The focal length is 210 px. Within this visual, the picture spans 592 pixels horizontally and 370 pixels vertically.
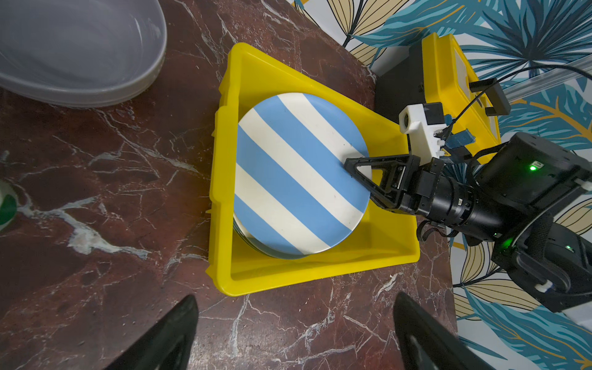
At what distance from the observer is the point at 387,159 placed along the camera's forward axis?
27.6cm

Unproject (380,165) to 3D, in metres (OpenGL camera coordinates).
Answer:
(0.117, 0.024, -0.288)

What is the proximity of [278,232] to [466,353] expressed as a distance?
8.45 inches

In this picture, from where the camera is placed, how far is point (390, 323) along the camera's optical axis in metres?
0.454

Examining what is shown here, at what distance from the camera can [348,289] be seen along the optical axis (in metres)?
0.398

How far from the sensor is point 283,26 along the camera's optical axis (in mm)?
410

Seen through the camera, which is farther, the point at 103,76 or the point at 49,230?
the point at 103,76

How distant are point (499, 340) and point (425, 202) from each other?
2.291 feet

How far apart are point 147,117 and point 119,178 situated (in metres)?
0.075

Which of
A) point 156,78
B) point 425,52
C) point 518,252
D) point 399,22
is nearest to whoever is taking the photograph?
point 518,252

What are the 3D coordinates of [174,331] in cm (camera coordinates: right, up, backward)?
(-4.5, -5.0, -7.6)

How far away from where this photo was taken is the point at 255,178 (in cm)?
26.0

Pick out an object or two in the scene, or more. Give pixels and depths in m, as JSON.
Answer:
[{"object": "lilac bowl", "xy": [80, 48], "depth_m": 0.223}, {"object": "yellow-and-black toolbox", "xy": [448, 80], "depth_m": 0.409}, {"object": "blue-and-white striped plate", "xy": [295, 172], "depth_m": 0.281}, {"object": "yellow plastic bin", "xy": [320, 272], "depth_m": 0.240}]

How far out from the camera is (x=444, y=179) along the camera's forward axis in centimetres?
26.6

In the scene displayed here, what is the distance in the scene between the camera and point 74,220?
0.659 ft

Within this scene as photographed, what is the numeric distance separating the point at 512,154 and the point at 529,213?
0.068 metres

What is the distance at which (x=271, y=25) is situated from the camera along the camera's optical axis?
15.39 inches

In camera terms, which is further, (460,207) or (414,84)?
(414,84)
